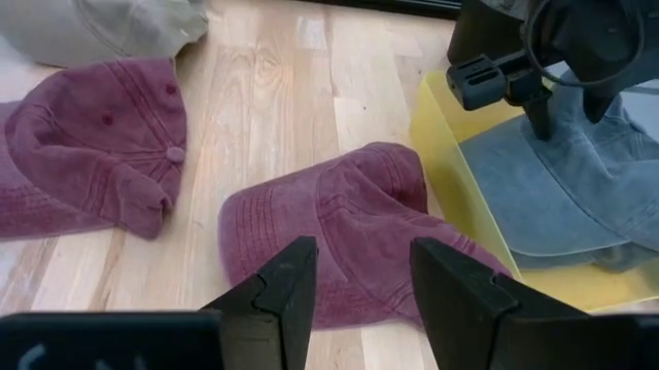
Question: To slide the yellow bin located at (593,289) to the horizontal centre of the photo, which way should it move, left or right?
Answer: left

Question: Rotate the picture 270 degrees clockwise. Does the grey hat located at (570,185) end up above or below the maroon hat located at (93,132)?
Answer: above

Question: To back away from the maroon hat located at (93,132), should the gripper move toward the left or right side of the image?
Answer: right

